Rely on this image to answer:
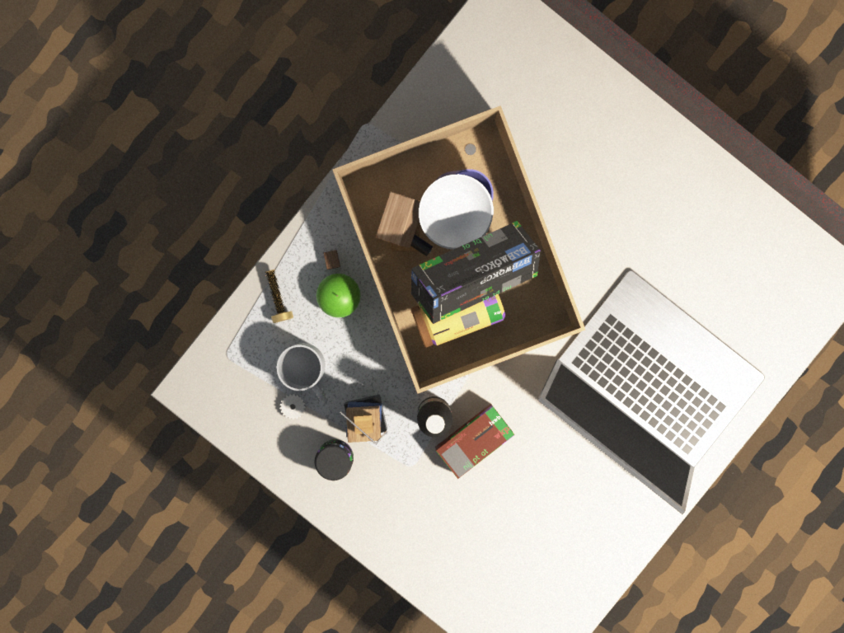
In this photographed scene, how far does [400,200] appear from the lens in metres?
2.879

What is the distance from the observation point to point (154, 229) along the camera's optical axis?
11.940ft

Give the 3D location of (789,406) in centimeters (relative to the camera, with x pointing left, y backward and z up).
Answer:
(-78.4, -364.8, -19.3)

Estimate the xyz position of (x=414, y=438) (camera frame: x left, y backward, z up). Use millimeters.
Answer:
(12, -3026, -217)

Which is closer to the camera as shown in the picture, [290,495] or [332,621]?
[290,495]

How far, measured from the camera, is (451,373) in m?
2.941

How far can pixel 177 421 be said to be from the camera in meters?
3.648

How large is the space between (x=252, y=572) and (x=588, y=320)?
1.061 meters

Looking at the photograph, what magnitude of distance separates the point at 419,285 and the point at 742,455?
3.786ft

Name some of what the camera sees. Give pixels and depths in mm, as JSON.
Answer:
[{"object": "bolt", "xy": [277, 299], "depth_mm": 2993}, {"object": "bottle", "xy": [434, 416], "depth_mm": 2793}]

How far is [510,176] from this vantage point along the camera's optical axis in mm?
3012

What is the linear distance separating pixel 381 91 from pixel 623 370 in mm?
954

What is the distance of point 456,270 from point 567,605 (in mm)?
668

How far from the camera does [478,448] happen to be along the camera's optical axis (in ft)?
9.687

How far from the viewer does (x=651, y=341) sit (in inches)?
118.58

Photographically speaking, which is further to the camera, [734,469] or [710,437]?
[734,469]

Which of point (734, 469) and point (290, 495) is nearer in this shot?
point (290, 495)

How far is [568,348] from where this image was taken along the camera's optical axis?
301.2cm
